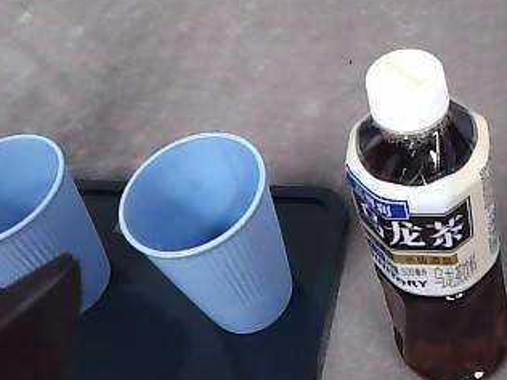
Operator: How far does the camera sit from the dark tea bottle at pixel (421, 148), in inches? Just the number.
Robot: 11.0
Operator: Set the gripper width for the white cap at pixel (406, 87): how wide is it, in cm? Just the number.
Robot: 2.9
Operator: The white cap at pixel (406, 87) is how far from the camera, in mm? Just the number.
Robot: 269
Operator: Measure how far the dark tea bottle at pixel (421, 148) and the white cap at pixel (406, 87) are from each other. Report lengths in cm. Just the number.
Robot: 2.7
